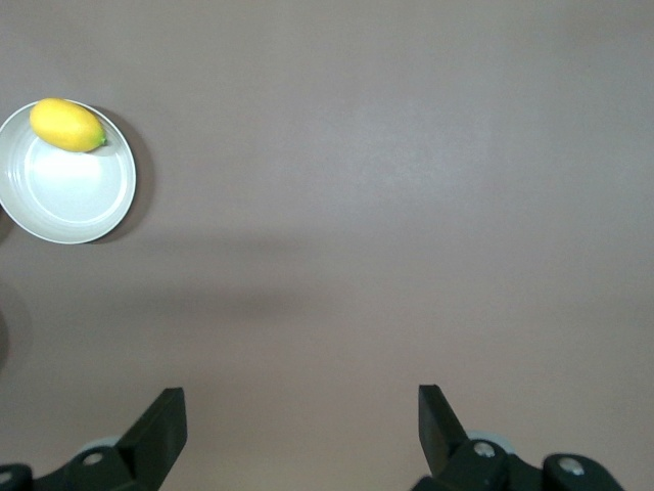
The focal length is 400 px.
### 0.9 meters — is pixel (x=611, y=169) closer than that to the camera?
yes

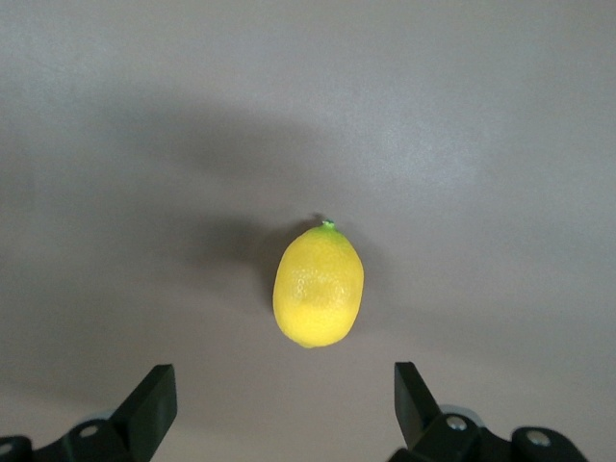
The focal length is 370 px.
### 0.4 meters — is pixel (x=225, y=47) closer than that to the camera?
yes

